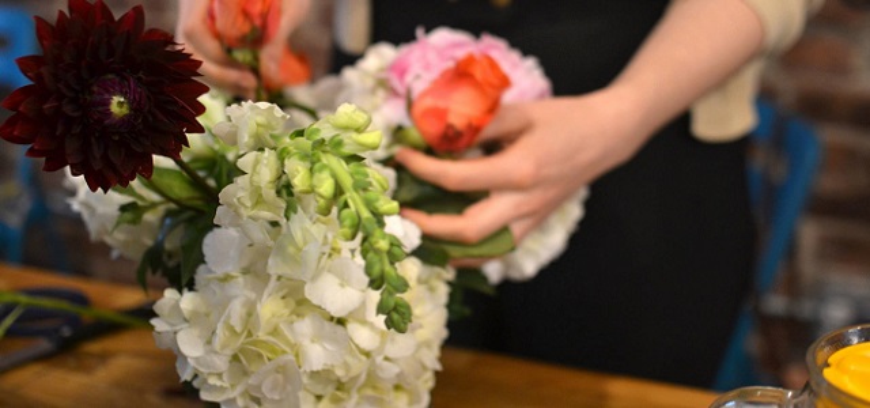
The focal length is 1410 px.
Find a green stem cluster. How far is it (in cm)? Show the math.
Pixel: (373, 238)
Endpoints: (332, 154), (405, 331)
Apparent span = √((405 - 332)² + (331 - 154)²) = 191 px
Physical span ≈ 12.0 cm
Depth = focal length × physical span / apparent span = 1410 × 12.0 / 191 = 88.6 cm
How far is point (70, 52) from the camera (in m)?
0.857
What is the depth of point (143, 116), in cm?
85.9
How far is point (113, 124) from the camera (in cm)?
85.4
